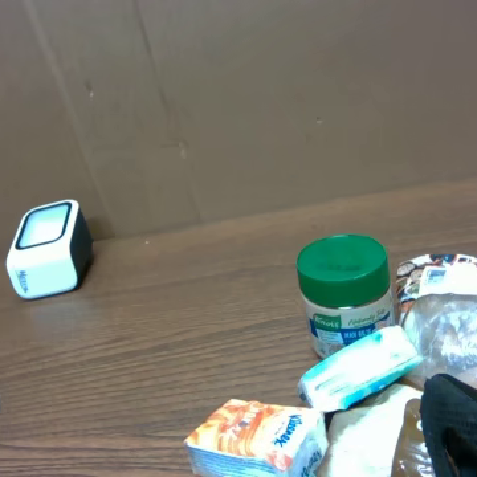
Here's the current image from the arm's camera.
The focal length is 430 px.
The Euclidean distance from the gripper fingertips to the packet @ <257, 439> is 17.0 cm.
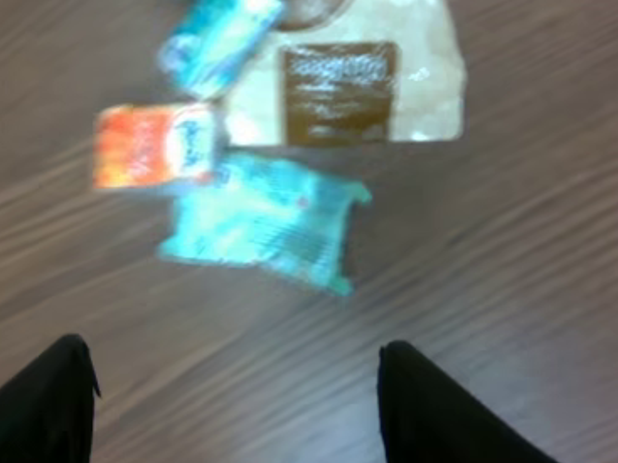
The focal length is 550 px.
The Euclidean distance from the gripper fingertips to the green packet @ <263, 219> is 24.5 cm.
